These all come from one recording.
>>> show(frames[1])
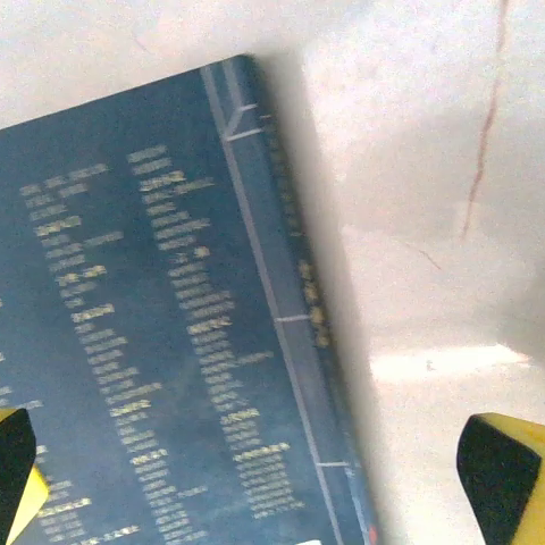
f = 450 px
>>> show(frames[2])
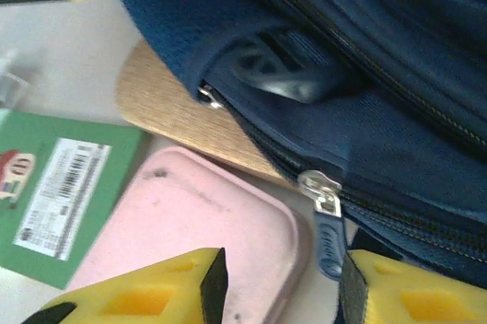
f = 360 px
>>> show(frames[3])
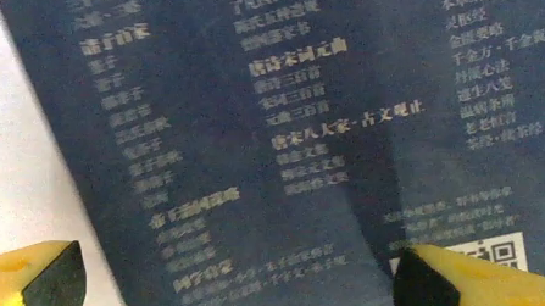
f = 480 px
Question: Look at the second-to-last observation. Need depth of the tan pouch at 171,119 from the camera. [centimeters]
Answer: 17.7

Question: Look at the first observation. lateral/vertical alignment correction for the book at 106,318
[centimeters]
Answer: 3.7 left / 0.9 up

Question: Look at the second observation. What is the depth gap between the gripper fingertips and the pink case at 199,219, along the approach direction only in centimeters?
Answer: 5.2

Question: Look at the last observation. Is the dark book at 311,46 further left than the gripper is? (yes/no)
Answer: No.

